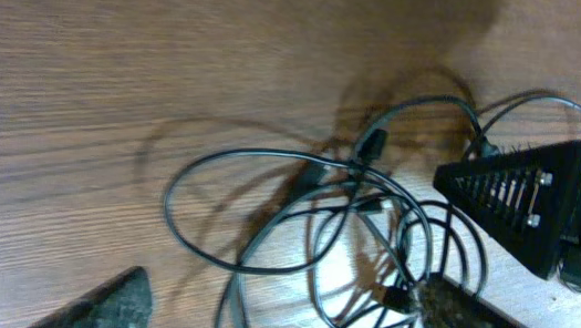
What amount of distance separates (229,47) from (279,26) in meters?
0.028

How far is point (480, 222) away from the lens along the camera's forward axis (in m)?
0.205

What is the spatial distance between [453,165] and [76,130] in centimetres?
20.9

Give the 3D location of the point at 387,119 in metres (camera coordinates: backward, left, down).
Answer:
(-0.218, -0.059, -0.027)

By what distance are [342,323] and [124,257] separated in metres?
0.153

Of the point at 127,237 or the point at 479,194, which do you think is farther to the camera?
the point at 479,194

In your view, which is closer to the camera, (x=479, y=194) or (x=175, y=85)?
(x=175, y=85)

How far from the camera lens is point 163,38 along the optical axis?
0.162m

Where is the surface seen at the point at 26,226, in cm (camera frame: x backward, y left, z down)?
(-16.1, 11.9, 2.8)

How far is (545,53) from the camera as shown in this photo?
258 millimetres

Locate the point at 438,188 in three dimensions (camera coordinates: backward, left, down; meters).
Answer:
(-0.235, -0.098, 0.016)

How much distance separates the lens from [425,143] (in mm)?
237

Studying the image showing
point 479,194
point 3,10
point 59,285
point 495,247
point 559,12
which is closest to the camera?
point 3,10

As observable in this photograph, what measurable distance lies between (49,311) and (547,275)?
0.240m

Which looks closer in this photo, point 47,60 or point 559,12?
point 47,60

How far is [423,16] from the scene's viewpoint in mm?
210

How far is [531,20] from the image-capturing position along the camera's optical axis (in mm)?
245

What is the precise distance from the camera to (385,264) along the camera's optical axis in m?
0.252

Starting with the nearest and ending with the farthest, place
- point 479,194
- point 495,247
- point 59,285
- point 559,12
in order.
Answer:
point 59,285 < point 479,194 < point 559,12 < point 495,247

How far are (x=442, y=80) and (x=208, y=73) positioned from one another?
14.7 centimetres

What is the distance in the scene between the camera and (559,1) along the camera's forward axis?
0.250 metres

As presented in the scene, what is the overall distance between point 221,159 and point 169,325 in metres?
0.099

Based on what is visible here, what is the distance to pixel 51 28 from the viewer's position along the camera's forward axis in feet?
0.477
